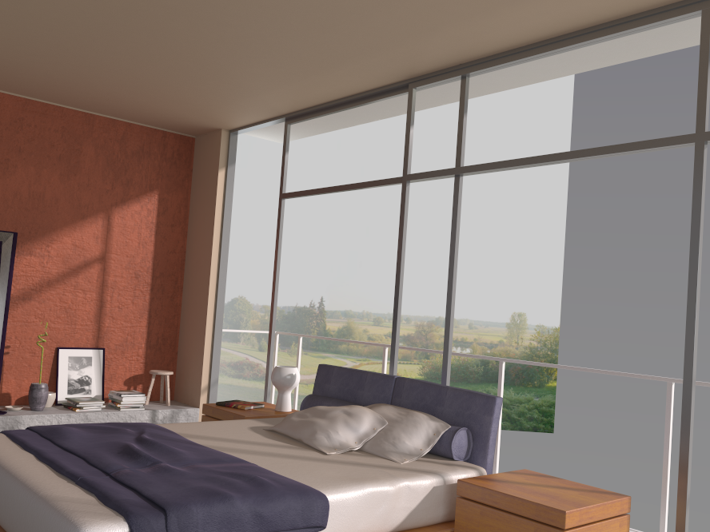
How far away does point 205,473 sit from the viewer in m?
3.16

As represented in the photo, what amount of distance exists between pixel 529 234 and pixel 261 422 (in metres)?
20.9

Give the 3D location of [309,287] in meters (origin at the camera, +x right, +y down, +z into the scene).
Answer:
(-1.57, 0.73, 24.24)

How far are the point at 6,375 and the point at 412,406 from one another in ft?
13.7

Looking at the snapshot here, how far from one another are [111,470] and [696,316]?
9.63 ft

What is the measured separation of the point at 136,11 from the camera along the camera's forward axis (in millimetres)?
4538

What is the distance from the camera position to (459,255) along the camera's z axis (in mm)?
24374

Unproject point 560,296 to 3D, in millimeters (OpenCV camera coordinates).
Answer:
(7076, 1063, 24313)

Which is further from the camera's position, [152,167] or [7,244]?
[152,167]

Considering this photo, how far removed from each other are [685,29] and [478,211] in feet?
67.1

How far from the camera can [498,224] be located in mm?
24445

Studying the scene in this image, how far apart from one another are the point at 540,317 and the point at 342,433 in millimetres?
21222

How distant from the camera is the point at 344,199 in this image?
24.4 m

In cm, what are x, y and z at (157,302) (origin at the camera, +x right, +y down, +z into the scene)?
(-209, 39, 755)

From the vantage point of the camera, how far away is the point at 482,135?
24650 mm

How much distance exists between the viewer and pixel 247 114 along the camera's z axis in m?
6.78

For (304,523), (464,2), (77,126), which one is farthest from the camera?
(77,126)

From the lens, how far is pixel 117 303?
7.28m

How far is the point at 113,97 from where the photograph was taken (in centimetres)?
653

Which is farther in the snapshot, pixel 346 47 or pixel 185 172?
pixel 185 172

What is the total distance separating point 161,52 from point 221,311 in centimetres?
293

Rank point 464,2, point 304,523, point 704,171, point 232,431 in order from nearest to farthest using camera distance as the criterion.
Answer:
point 304,523 → point 704,171 → point 464,2 → point 232,431

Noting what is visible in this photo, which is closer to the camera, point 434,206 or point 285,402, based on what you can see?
point 285,402
